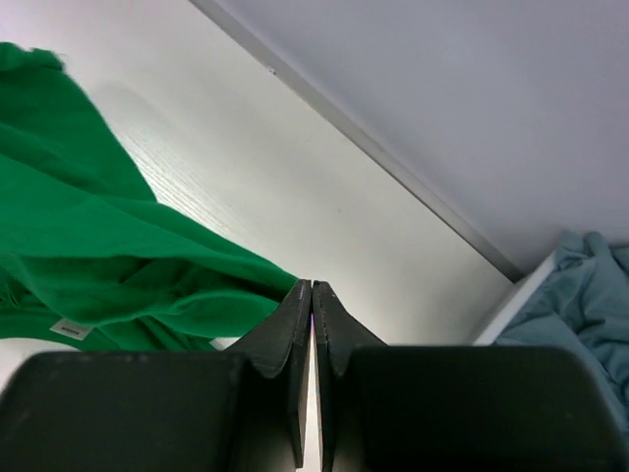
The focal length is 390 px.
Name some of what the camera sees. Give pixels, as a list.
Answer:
- green shirt [88,246]

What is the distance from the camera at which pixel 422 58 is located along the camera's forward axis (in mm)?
417

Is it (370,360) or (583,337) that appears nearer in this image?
(370,360)

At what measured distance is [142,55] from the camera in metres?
0.49

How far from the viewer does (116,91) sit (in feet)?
1.53

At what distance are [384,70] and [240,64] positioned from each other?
19.8cm

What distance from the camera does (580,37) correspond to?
1.033 ft

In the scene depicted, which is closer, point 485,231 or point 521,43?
point 521,43

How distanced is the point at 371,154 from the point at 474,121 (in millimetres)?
150

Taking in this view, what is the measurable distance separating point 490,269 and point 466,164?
0.16 m

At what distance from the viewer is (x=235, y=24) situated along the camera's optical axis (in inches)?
21.37

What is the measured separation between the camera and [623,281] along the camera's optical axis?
1.396 feet

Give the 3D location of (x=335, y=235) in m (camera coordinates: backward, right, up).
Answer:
(-0.501, 0.032, -0.001)

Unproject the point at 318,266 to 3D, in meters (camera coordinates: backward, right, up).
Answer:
(-0.484, 0.010, -0.041)

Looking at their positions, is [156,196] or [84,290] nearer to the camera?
[84,290]

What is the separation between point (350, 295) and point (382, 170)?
183 mm

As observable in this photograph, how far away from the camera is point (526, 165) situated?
0.43m

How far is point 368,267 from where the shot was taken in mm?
502
